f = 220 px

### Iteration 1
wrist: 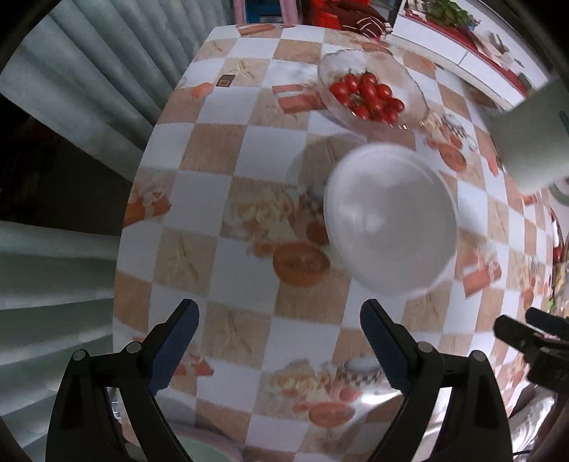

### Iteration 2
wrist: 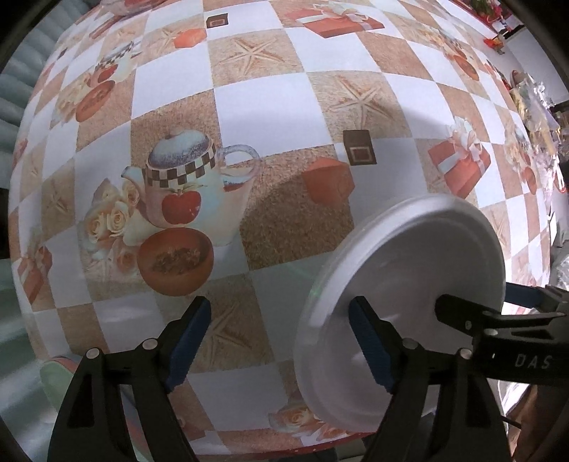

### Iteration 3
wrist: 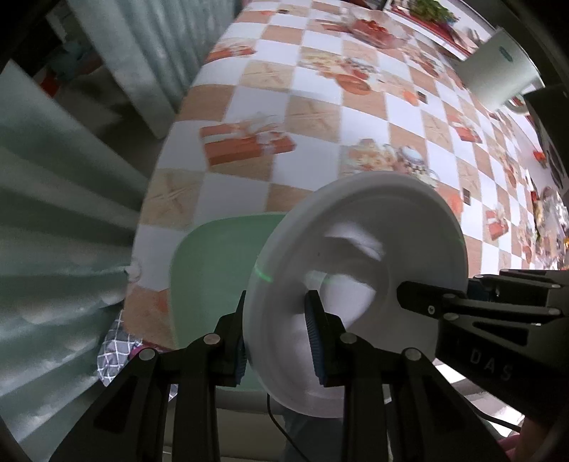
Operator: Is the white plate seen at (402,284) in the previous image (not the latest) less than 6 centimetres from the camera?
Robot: no
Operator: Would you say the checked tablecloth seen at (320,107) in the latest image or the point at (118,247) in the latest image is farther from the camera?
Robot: the point at (118,247) in the latest image
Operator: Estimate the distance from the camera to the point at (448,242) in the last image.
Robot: 10.5 centimetres
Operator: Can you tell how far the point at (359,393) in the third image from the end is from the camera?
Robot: 18.2 centimetres
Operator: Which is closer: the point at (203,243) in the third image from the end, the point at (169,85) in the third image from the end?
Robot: the point at (203,243) in the third image from the end
